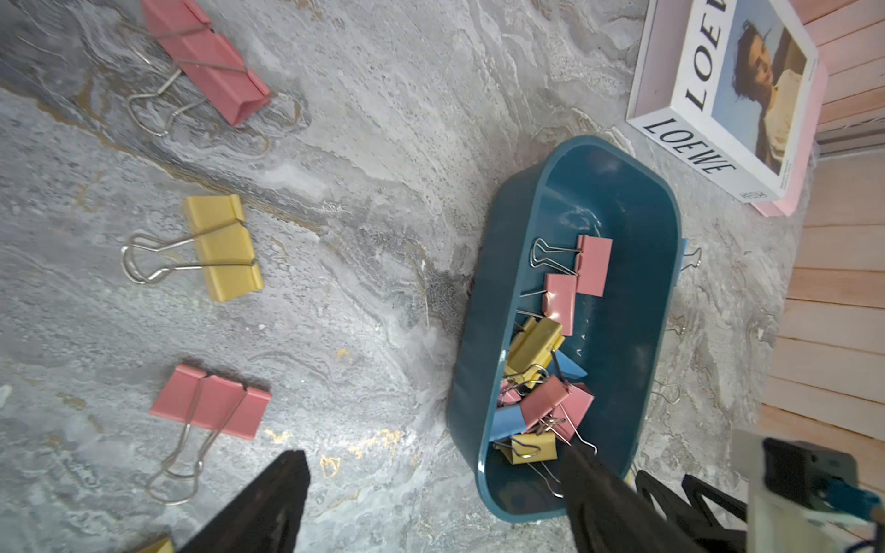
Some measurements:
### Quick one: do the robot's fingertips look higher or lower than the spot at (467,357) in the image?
In the image, the robot's fingertips appear lower than the spot at (467,357).

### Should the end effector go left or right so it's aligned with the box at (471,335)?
Right for the box at (471,335).

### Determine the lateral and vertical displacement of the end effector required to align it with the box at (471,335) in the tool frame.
The gripper should go 2.7 cm right and 4.6 cm down.

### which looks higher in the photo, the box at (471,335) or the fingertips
The box at (471,335) is higher in the photo.

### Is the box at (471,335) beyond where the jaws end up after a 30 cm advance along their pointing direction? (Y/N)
N

